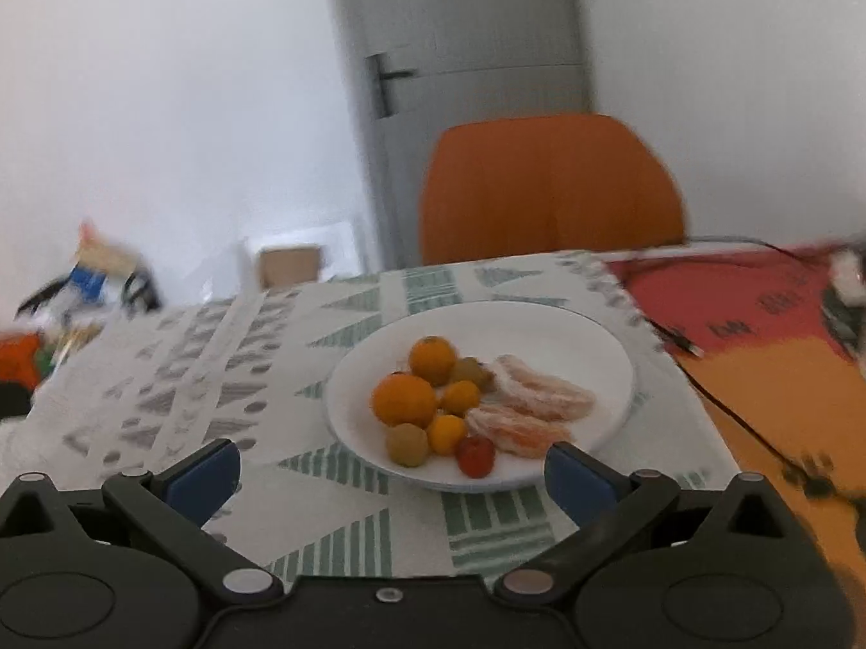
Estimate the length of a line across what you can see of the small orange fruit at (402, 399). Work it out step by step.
Real size ≈ 4.4 cm
Edges: (370, 398), (436, 402)
Apparent size = √((436 − 370)² + (402 − 398)²) = 66 px
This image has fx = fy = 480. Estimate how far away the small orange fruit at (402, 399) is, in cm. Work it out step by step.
Distance from the camera = focal length × real size / apparent size = 480 × 4.4 / 66 = 32.0 cm
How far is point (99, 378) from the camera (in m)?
0.48
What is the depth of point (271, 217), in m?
1.80
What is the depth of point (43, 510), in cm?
6.6
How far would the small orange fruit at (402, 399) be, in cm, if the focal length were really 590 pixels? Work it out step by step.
Distance from the camera = focal length × real size / apparent size = 590 × 4.4 / 66 = 39.3 cm
